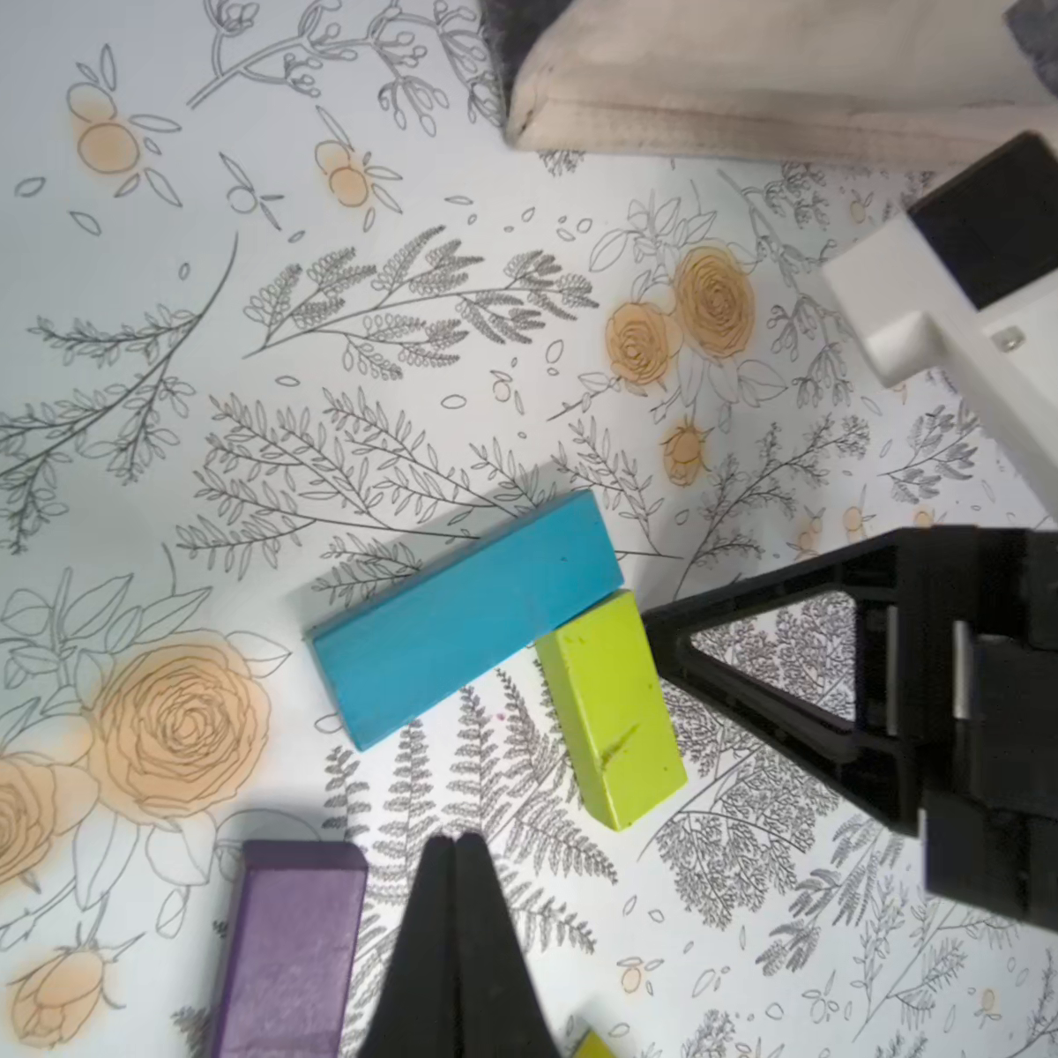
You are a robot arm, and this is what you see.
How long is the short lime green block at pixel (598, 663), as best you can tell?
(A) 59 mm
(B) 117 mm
A
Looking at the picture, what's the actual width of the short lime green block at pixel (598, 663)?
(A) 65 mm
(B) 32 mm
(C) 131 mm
B
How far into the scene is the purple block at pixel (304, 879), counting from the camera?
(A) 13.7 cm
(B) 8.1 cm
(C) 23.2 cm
A
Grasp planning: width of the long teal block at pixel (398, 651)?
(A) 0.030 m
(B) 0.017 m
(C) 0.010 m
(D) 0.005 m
A
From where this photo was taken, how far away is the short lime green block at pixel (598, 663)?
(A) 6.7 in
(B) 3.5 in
A
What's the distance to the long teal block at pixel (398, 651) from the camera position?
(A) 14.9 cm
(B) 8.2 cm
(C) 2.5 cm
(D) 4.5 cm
A
